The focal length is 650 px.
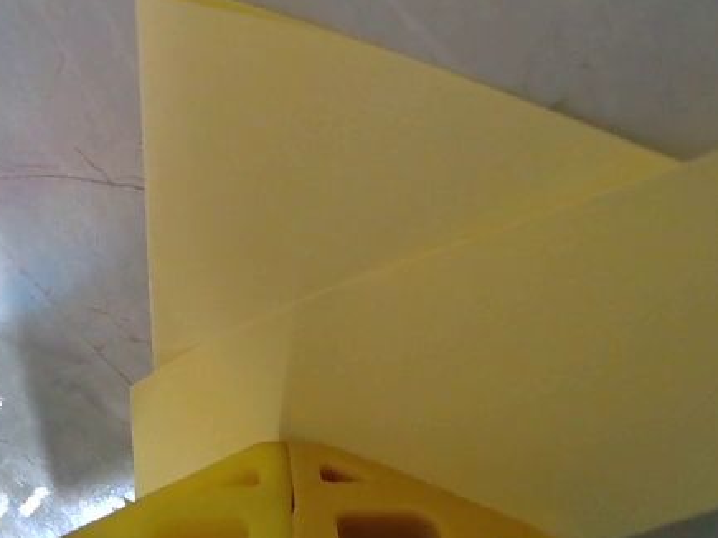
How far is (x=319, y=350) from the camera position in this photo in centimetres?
8.0

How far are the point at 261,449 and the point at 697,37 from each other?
68 mm

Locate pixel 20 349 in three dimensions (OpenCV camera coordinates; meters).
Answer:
(-0.074, 0.018, 0.136)

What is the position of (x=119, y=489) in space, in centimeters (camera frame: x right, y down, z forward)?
(-5.3, 4.9, 14.0)

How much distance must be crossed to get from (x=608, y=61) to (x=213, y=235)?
0.164ft

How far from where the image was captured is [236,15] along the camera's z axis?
6.3 cm

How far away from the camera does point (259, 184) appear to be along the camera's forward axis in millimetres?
72

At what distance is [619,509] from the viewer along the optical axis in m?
0.067

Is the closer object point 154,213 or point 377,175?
point 377,175

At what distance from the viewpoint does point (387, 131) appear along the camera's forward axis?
6.1 cm

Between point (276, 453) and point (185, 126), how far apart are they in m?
0.044

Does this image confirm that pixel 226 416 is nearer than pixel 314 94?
No

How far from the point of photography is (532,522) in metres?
0.074

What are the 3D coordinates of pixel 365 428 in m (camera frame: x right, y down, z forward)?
(0.001, 0.019, 0.081)

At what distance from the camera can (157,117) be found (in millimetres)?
76

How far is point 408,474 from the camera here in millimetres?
80

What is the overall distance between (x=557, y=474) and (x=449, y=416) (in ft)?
0.039

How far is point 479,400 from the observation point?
70 millimetres

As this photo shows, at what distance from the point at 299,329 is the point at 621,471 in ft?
0.122

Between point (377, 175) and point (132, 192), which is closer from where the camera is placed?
point (377, 175)
